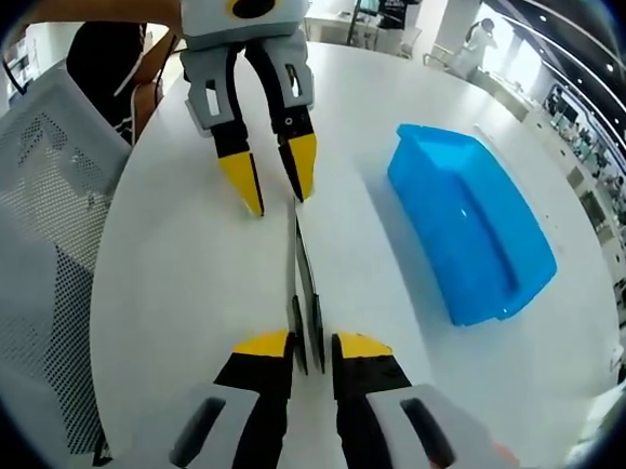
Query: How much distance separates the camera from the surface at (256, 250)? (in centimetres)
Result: 15.2
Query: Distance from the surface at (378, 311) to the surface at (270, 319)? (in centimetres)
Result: 6.8
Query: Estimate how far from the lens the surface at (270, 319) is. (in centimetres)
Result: 12.9
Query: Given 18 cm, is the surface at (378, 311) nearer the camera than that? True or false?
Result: True.
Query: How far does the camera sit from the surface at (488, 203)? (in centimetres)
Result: 19.2
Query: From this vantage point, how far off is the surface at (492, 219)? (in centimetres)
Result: 18.9
